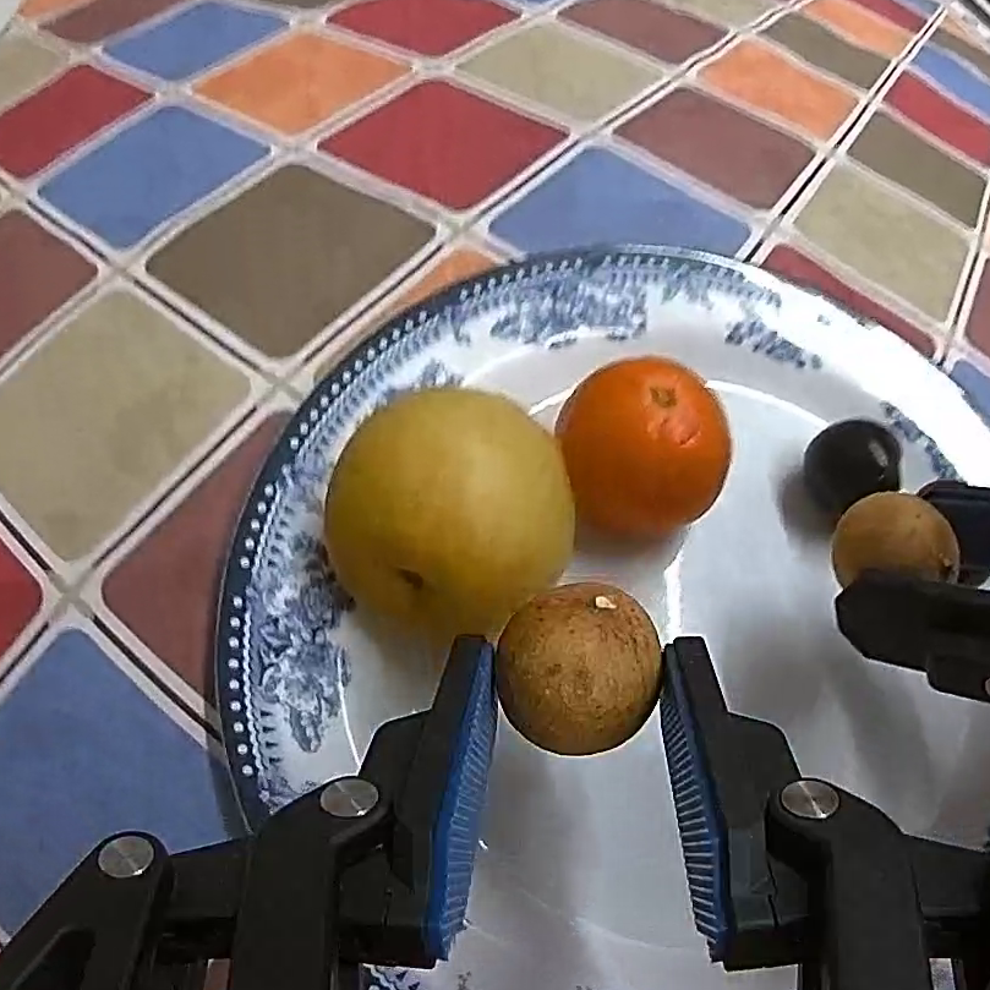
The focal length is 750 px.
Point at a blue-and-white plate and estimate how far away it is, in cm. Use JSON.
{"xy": [392, 984], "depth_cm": 10.9}
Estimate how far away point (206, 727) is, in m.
0.14
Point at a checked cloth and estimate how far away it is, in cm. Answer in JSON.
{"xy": [294, 152], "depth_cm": 23.3}
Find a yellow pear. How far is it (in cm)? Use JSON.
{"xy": [447, 513], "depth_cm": 12.6}
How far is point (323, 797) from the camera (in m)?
0.08
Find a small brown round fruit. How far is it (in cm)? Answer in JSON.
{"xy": [578, 668], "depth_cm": 10.5}
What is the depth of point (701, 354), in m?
0.20
